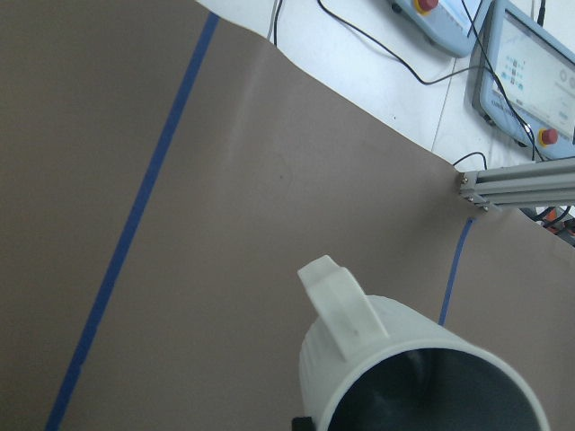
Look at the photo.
the spot at pixel (544, 256) vs the spot at pixel (95, 23) farther	the spot at pixel (544, 256)
the spot at pixel (434, 148) distance from lens	69.2 centimetres
range to the spot at pixel (55, 200)	34.8 centimetres
distance between the spot at pixel (544, 256) and the spot at pixel (55, 200)	66.0 centimetres
estimated depth of the spot at pixel (157, 371)	37.3 centimetres
more distant: the spot at pixel (116, 24) or the spot at pixel (557, 202)	the spot at pixel (557, 202)
